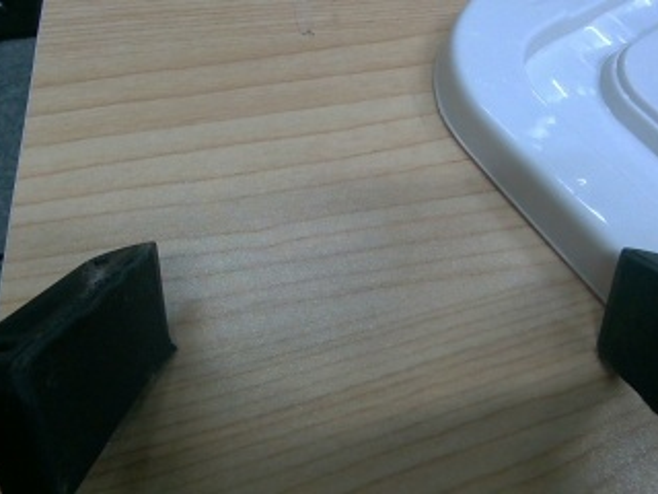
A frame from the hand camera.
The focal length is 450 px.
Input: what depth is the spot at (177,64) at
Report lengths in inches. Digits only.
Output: 5.3
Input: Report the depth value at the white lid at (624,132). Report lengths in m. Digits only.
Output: 0.115
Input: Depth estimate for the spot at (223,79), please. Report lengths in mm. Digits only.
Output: 132
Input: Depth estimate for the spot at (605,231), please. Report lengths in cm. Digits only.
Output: 9.5
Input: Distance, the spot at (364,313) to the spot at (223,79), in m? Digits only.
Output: 0.081
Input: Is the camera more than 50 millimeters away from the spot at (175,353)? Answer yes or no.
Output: Yes
